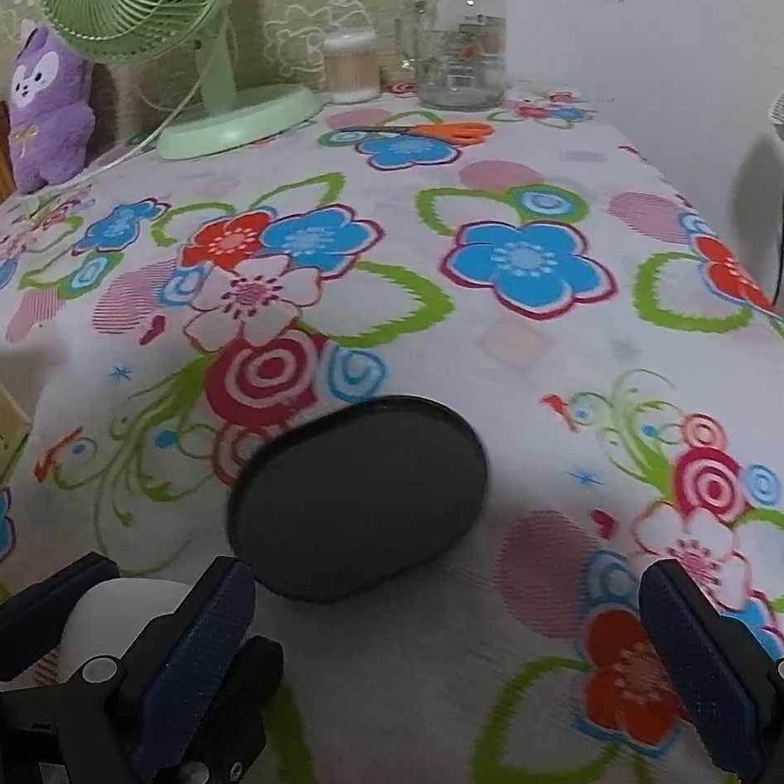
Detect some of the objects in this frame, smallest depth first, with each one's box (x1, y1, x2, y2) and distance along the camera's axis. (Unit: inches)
1. black oval tray: [227, 396, 488, 603], 5.2 in
2. orange-handled scissors: [408, 122, 494, 147], 13.6 in

